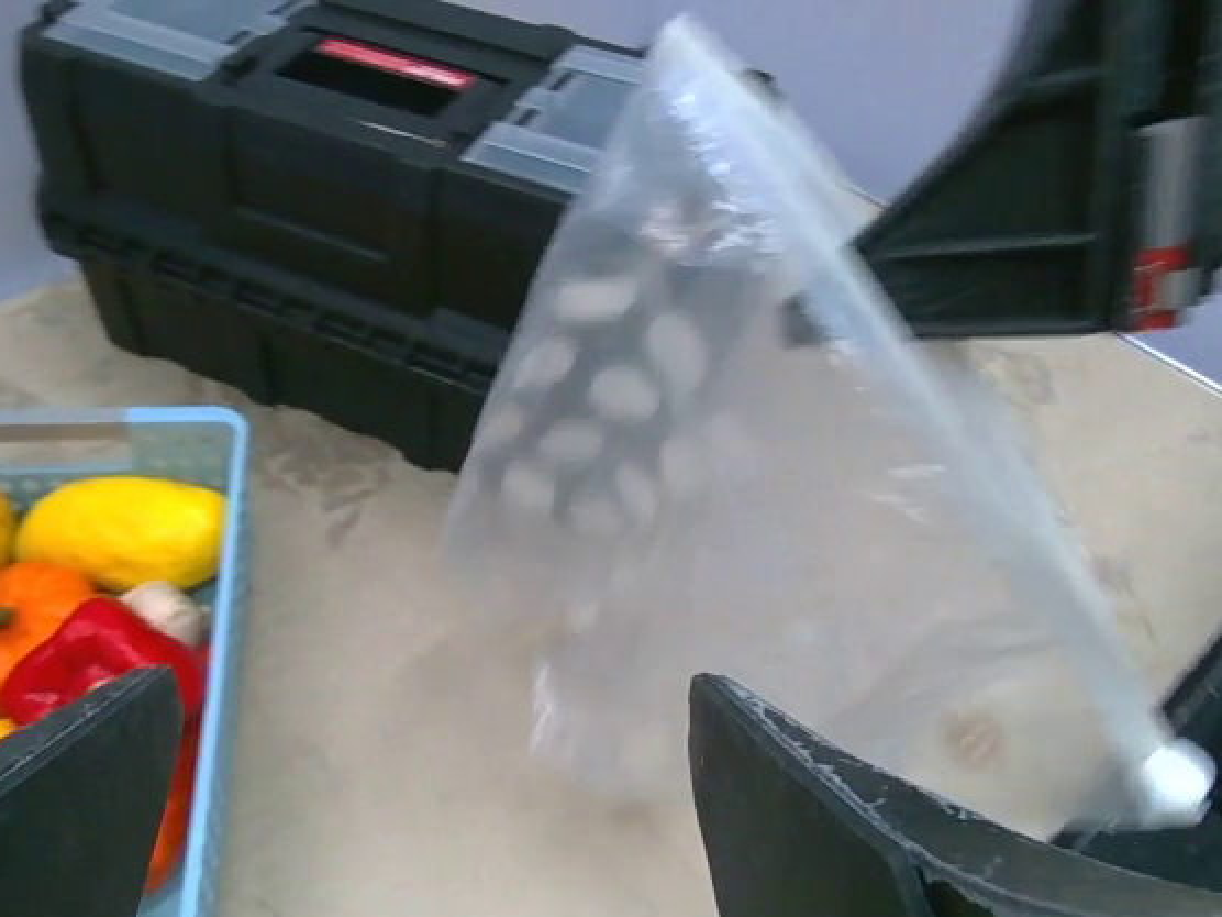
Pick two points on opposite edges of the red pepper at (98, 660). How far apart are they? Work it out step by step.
True size ≈ 7.0 cm
Endpoints: (20, 660), (201, 660)
Size in pixels = 201 − 20 = 181 px
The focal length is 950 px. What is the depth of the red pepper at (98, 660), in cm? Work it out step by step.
Distance from the camera = focal length × true size / size in pixels = 950 × 7.0 / 181 = 36.7 cm
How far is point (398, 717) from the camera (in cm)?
48.9
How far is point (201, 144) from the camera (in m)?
0.487
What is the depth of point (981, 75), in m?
0.758
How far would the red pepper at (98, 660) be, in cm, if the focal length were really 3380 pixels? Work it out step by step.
Distance from the camera = focal length × true size / size in pixels = 3380 × 7.0 / 181 = 130.7 cm
